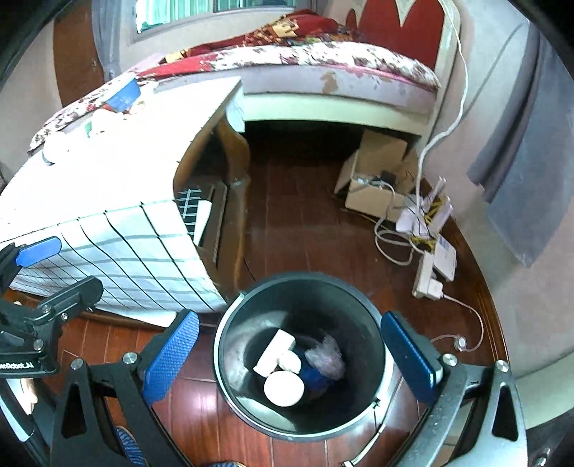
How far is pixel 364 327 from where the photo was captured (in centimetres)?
31.4

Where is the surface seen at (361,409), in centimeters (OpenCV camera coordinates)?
(9.3, 20.6, 21.4)

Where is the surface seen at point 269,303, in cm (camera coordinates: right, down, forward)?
(-3.1, 9.3, 35.6)

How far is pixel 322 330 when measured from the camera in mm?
430

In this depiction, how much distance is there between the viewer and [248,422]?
0.195m

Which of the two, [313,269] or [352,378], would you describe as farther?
[313,269]

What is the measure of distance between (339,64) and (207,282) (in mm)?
711

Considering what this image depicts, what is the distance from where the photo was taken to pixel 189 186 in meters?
0.694

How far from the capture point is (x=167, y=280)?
0.244 m

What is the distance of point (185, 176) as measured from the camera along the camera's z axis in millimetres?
172

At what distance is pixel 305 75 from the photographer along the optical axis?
52.1 centimetres

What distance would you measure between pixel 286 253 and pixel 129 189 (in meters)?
0.519

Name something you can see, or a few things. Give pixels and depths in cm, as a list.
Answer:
- paper cup (284, 388): 34.3 cm

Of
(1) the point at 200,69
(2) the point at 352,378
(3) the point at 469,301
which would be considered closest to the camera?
(2) the point at 352,378

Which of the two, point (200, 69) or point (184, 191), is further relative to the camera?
point (184, 191)

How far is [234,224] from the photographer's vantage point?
59.4cm

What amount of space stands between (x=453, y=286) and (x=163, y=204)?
0.777 m

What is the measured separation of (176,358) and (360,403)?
0.270 metres
